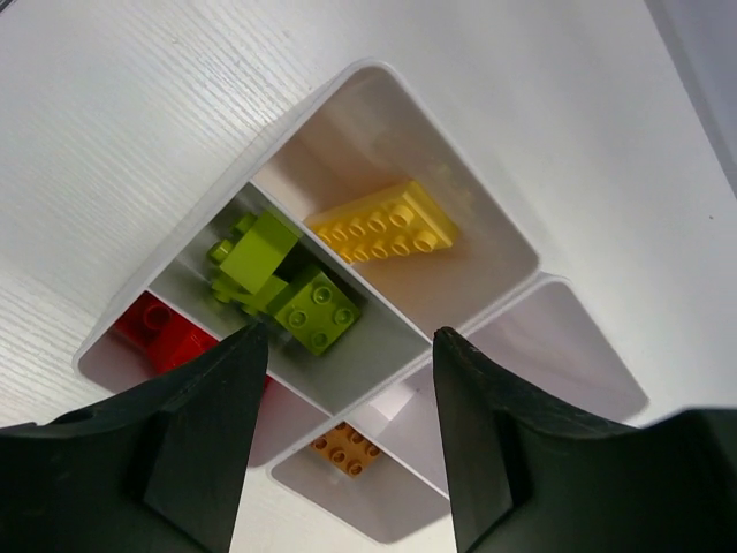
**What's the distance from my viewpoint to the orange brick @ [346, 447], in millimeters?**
Depth: 271 millimeters.

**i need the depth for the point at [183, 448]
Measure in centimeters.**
The camera is 8.3 centimeters from the point at [183, 448].

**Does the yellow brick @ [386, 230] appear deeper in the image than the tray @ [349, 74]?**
Yes

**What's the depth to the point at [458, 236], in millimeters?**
191 millimeters, roughly.

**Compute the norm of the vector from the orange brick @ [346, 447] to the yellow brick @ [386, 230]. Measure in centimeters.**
I get 14.3 centimeters.

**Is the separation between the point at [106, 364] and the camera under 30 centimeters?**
Yes

